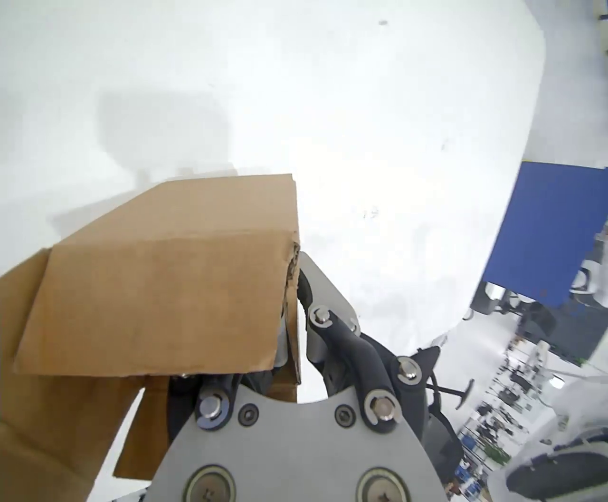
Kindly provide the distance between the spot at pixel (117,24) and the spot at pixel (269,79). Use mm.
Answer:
About 90 mm
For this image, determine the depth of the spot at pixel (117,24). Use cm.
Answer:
About 10.6 cm
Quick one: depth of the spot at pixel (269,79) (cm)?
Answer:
About 15.4 cm
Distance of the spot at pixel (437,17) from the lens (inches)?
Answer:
About 8.0 in
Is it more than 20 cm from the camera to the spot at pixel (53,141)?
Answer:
No
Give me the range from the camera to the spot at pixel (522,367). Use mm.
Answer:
About 4462 mm
